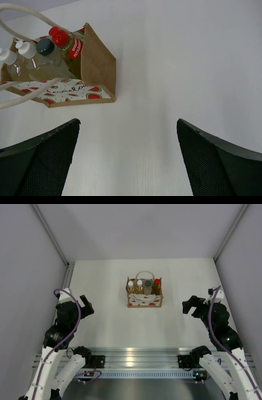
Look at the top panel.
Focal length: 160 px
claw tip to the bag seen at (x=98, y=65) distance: 264 millimetres
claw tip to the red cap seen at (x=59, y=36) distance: 225 millimetres
